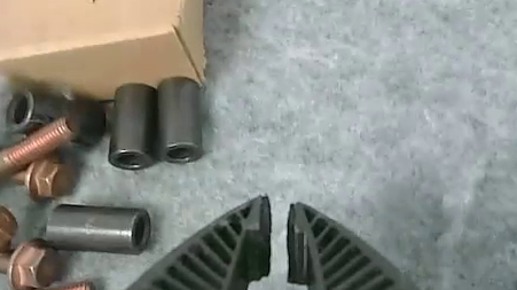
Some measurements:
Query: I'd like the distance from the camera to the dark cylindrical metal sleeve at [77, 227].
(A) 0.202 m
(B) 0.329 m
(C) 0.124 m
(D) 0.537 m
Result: (A)
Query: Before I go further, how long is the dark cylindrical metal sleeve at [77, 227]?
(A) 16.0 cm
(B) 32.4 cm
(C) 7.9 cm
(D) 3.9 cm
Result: (D)
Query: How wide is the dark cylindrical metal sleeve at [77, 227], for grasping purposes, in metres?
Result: 0.017 m
